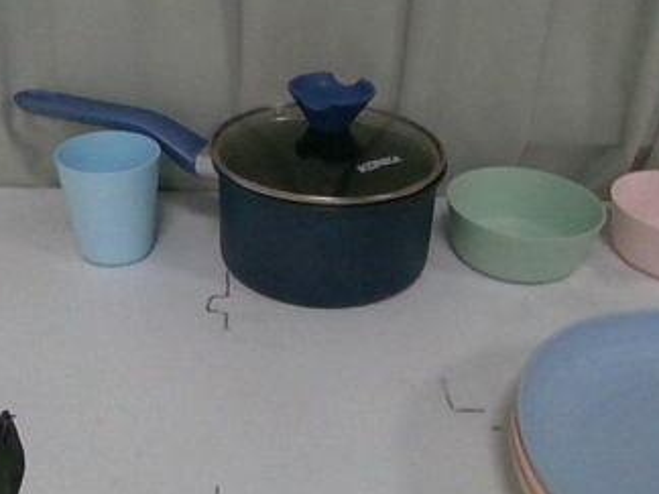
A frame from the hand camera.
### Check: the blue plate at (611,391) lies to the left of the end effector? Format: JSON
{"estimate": false}

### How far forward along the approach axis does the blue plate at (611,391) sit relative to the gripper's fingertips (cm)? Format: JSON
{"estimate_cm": 29.6}

